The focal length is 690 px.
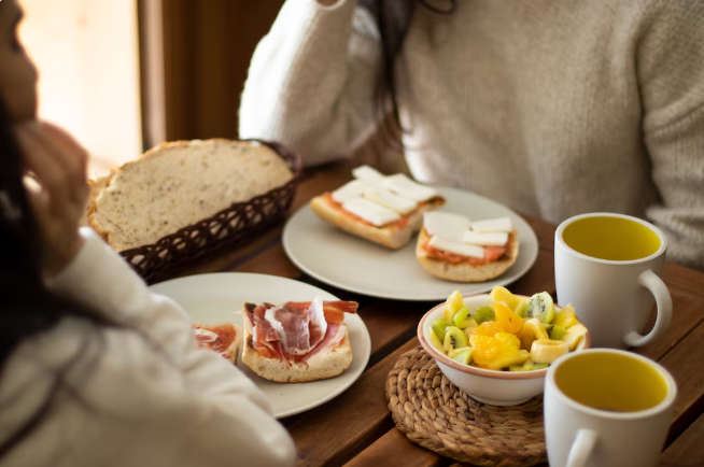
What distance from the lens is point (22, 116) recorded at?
1.41 ft

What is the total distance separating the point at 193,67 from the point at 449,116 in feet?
5.18

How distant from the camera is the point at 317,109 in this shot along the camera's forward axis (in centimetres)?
144

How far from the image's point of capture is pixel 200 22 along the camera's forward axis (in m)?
2.78

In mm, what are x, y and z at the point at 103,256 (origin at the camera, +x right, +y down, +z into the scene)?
(-182, 17, 504)

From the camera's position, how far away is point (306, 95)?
142cm

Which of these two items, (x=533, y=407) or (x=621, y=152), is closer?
(x=533, y=407)

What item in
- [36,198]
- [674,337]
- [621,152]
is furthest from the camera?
[621,152]

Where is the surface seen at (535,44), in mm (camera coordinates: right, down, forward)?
(391, -402, 1464)

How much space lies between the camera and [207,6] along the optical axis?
2.75m

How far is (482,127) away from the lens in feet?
5.34

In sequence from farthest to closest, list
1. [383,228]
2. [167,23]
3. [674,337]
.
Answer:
[167,23] > [383,228] > [674,337]

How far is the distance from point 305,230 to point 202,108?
6.52 feet

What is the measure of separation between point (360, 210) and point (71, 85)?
7.15 ft

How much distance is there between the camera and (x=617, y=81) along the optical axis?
1371 mm

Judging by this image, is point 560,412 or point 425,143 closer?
point 560,412

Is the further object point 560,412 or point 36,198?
point 560,412

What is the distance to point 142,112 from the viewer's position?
293 cm

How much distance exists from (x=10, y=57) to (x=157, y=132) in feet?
8.59

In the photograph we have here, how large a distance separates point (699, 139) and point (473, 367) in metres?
0.86

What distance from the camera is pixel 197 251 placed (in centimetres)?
105

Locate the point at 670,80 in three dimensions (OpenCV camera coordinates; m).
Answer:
(0.61, -0.29, 1.31)

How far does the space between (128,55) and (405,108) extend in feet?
5.08
